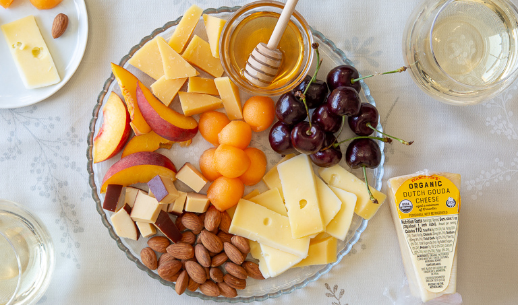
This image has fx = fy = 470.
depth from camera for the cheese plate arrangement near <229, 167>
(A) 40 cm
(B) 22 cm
(A) 40 cm
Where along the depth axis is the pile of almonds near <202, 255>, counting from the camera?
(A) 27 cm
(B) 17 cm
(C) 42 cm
(C) 42 cm
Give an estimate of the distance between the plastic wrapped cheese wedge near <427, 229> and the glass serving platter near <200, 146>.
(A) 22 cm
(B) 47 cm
(A) 22 cm
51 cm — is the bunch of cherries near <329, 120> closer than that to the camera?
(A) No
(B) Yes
(B) Yes
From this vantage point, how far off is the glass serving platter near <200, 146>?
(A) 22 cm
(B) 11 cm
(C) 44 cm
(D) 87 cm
(C) 44 cm
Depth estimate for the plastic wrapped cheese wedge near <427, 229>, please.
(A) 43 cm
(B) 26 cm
(A) 43 cm
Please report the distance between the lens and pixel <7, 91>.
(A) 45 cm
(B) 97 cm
(A) 45 cm
